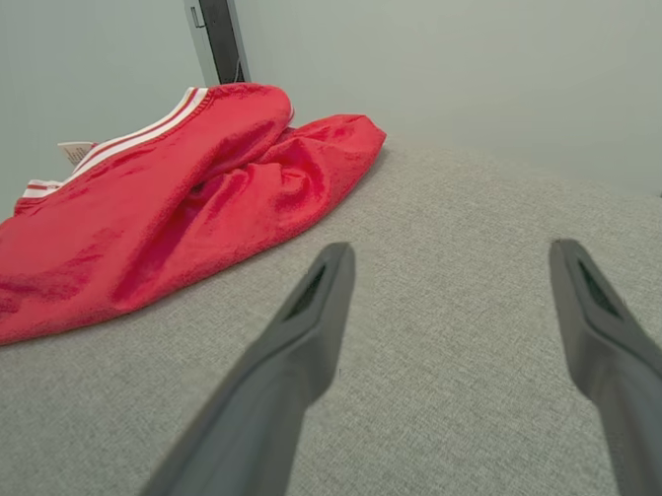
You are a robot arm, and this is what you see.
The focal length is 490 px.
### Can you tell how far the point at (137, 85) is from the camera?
Around 914 millimeters

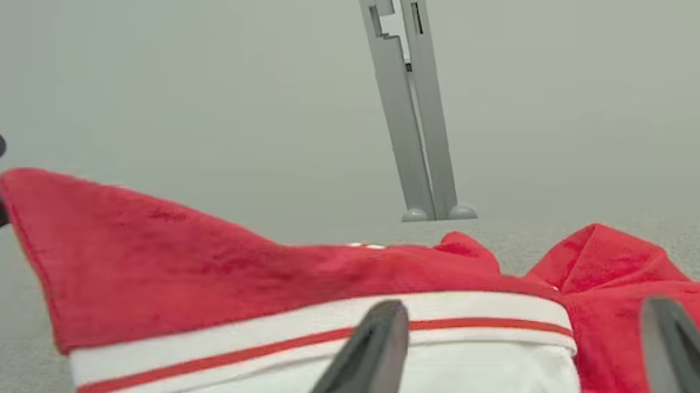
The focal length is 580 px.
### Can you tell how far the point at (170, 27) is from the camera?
Around 835 millimeters

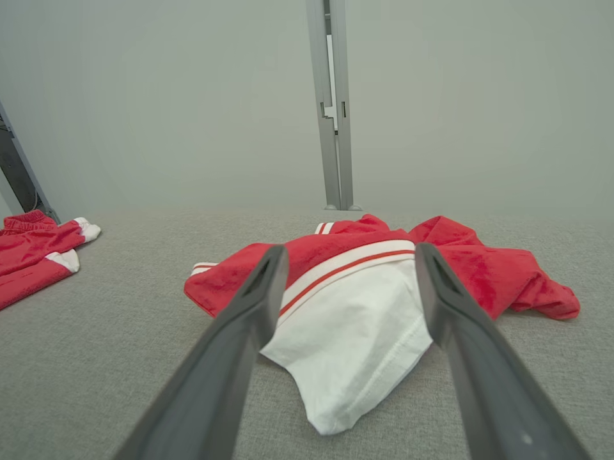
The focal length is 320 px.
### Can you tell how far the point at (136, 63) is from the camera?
Around 835 millimeters

